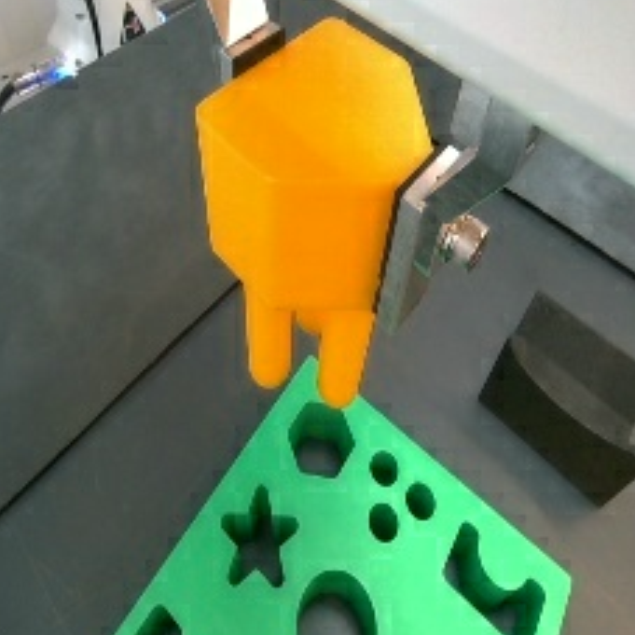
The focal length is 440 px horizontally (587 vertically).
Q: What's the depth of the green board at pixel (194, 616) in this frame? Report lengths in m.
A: ~0.286 meters
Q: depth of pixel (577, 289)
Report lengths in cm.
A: ~51.0 centimeters
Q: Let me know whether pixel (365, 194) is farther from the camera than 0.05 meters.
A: Yep
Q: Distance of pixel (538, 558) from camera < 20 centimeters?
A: Nope
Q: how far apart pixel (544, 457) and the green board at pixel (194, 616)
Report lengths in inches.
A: ~12.5 inches
